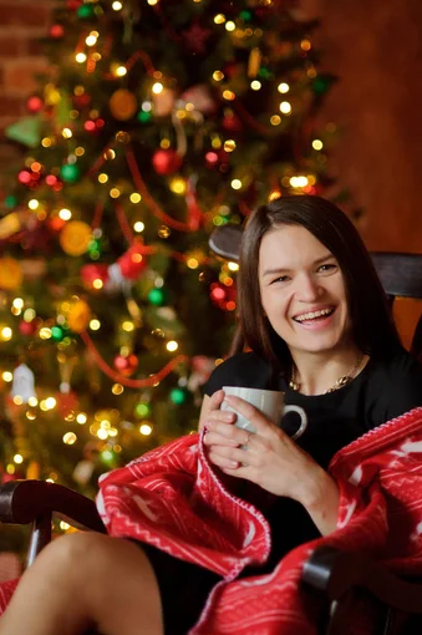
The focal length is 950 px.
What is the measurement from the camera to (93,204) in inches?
93.7

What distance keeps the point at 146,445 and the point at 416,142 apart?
4.77ft

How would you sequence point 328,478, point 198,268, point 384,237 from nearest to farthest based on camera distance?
point 328,478 < point 198,268 < point 384,237

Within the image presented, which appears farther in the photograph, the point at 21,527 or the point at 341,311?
the point at 21,527

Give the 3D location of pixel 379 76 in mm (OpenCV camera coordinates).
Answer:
(564, -808, 3183)

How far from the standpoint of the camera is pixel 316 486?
3.95 ft

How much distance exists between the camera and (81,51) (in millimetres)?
2398

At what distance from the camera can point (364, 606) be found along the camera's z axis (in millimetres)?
1141

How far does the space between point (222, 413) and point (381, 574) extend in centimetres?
33

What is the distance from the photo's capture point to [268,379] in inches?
59.9

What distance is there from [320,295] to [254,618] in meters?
0.49

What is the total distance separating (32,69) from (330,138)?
1.06 meters

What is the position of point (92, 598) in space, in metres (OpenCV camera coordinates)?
(-0.14, 0.34, 1.14)

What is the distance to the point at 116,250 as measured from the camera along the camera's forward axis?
2427 millimetres

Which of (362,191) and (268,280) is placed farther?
(362,191)

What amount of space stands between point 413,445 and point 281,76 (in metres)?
1.37

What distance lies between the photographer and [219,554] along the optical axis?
1.18m

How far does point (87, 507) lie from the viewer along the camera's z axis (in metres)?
1.41

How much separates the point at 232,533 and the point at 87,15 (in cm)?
151

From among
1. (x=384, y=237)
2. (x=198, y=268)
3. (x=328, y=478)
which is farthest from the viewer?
(x=384, y=237)

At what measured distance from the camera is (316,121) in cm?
324

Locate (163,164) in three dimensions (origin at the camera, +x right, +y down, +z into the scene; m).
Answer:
(-0.11, -0.36, 2.27)
